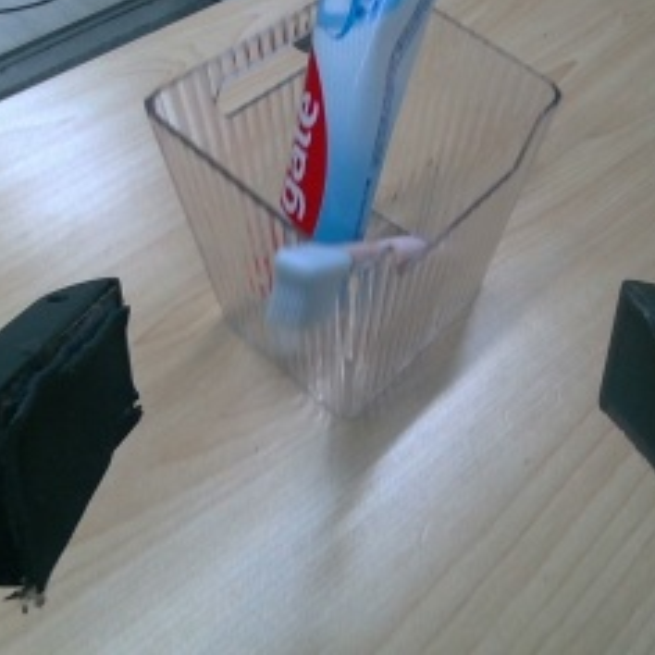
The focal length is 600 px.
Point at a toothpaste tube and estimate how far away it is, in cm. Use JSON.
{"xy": [367, 29], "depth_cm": 19.8}
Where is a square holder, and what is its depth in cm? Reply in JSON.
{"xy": [478, 101], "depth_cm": 22.7}
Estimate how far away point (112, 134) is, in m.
0.353
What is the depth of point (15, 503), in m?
0.069
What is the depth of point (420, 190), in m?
0.281
